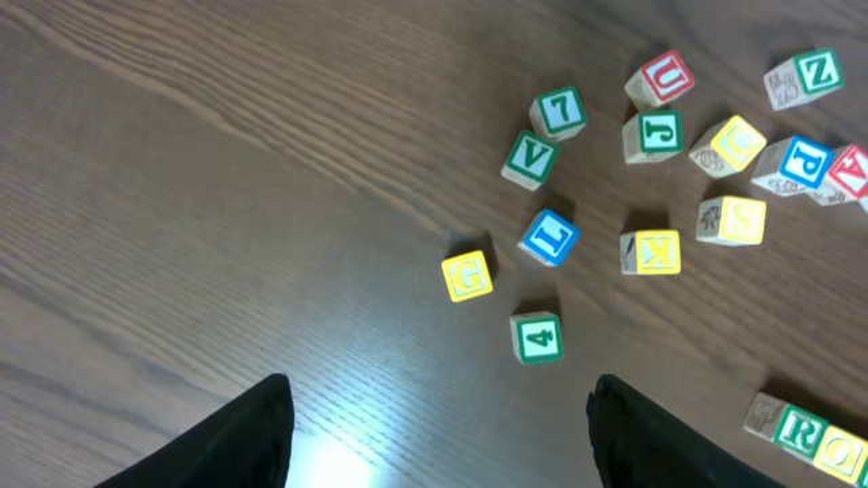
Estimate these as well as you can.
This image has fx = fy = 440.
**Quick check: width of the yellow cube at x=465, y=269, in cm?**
2.9

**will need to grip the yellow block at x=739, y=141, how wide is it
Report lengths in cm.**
3.0

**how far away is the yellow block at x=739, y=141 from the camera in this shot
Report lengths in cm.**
30.9

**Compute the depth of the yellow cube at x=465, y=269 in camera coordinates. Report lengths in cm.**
31.0

